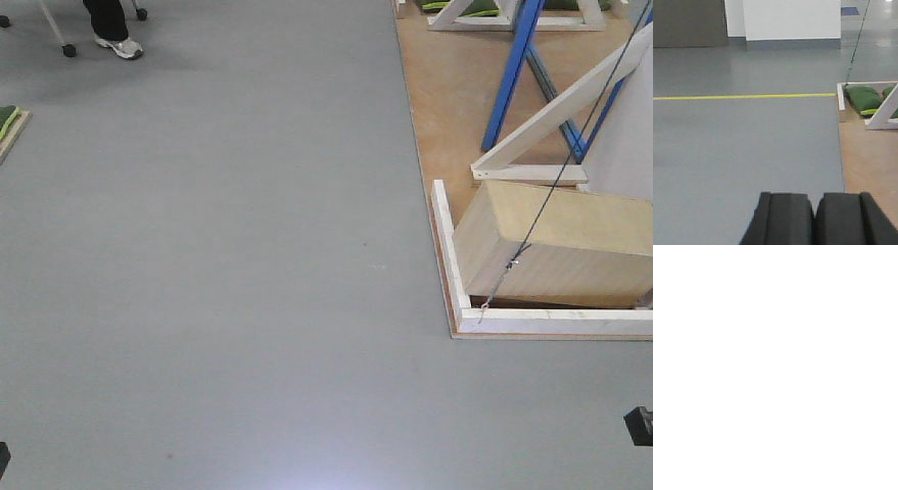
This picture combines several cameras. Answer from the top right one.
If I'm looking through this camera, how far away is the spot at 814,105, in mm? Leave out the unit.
3054
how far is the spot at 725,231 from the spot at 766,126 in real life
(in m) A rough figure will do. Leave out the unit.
1.06
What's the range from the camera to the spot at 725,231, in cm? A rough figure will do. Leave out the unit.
177
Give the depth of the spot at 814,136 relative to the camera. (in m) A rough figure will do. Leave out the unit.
2.56
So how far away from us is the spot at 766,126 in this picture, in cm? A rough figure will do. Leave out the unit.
274
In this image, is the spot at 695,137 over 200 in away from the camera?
no
